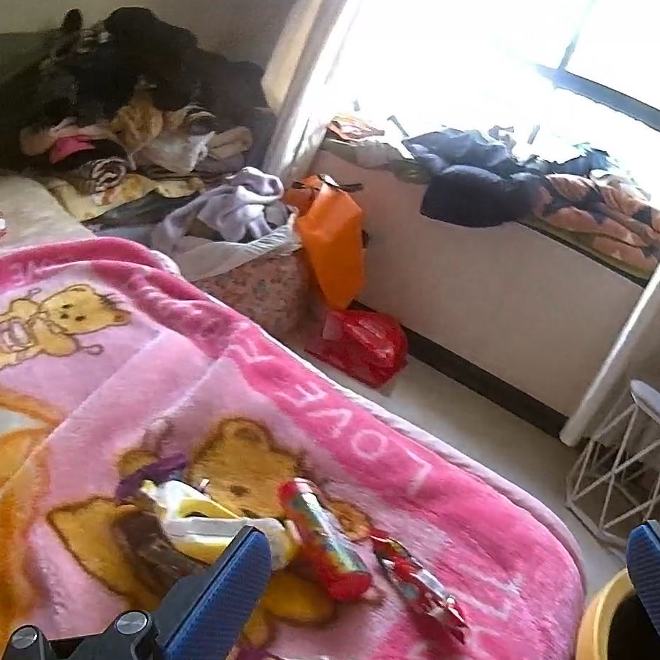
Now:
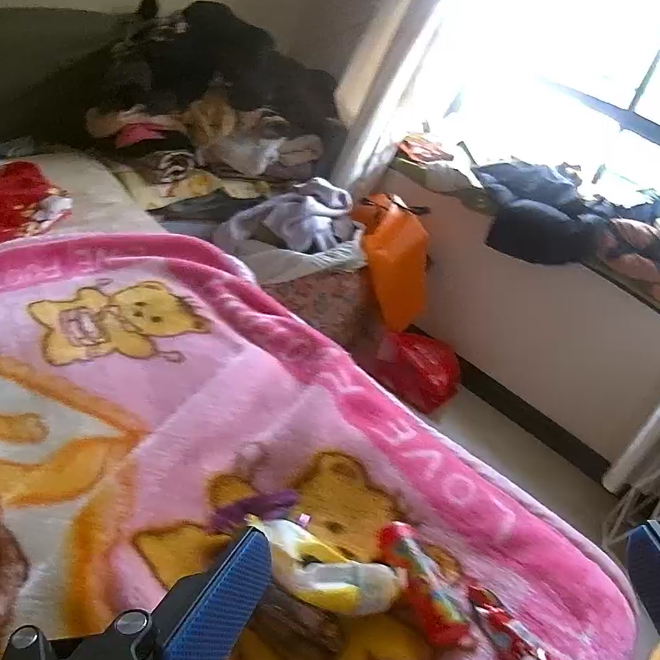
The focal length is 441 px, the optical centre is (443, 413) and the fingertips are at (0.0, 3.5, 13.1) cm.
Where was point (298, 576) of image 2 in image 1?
[173, 527]
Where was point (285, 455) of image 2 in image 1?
[189, 425]
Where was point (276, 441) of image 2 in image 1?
[182, 413]
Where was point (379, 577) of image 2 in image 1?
[272, 531]
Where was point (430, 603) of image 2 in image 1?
[325, 554]
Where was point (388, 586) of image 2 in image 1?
[283, 541]
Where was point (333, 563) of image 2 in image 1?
[219, 517]
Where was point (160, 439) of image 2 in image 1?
[72, 422]
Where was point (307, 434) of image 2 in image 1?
[211, 404]
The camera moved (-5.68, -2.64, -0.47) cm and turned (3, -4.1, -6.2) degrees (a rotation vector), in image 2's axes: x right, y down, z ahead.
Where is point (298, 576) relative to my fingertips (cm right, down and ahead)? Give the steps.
Match in image 1: (173, 527)
Lens distortion: too large to triangulate
Estimated depth ~ 20.1 cm
Right of the camera ~ -7.2 cm
Down from the camera ~ 8.1 cm
Offset = (right, down, depth) - fingertips = (-7.2, 8.1, 20.1) - (0.0, 3.5, 13.1) = (-7.2, 4.6, 7.0) cm
Would closing now pinch that exact spot? no
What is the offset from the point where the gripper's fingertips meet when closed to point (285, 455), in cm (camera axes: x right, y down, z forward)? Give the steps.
Match in image 1: (189, 425)
Lens distortion: too large to triangulate
Estimated depth ~ 32.5 cm
Right of the camera ~ -12.2 cm
Down from the camera ~ 3.3 cm
Offset = (right, down, depth) - fingertips = (-12.2, 3.3, 32.5) - (0.0, 3.5, 13.1) = (-12.2, -0.2, 19.4) cm
Would closing now pinch that exact spot? no
